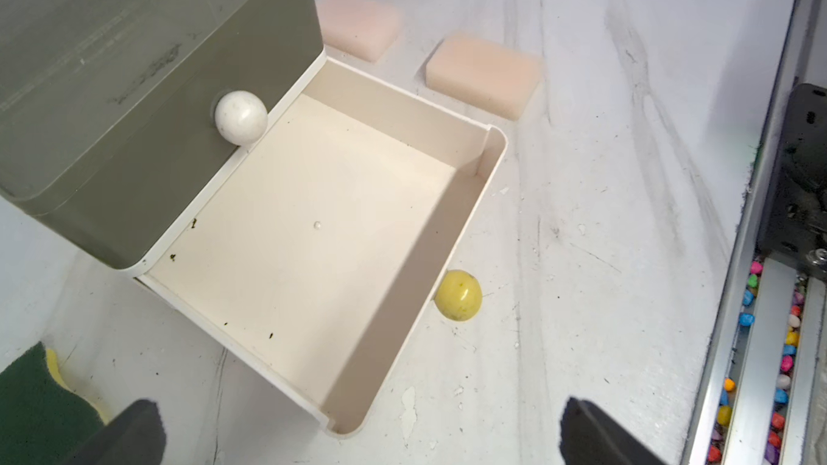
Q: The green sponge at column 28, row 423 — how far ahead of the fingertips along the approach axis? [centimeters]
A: Around 14.0 cm forward.
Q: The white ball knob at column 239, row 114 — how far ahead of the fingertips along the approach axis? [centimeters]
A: Around 15.8 cm forward.
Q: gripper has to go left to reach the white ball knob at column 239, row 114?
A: Yes
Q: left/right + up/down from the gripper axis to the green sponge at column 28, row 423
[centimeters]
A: You'd move 25.4 cm left and 20.0 cm down.
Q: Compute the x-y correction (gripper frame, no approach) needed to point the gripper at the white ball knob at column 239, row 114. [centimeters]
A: It's 7.0 cm left and 2.0 cm up.
